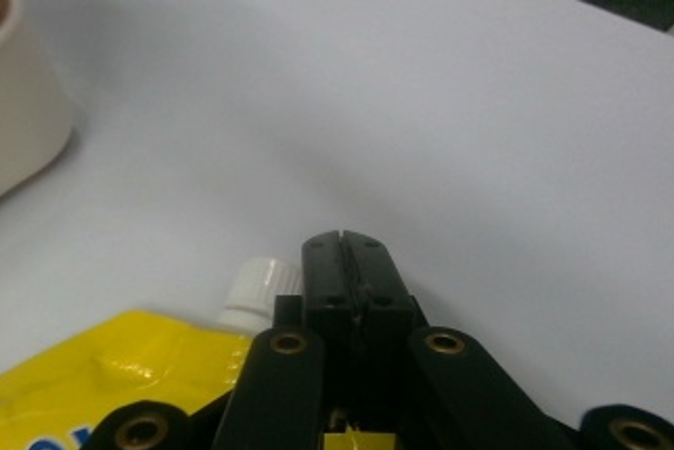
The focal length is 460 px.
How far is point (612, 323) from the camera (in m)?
0.122
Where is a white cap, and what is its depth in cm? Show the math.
Location: (260, 285)
Edge pixels: (247, 329), (278, 260)
Span in the image = sqrt((278 - 247)^2 + (329 - 260)^2) = 76 px
Actual span ≈ 1.6 cm
Distance from the camera = focal length * actual span / span in the image = 460 * 1.6 / 76 = 9.7 cm
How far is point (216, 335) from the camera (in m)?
0.113
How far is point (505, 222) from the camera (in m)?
0.140
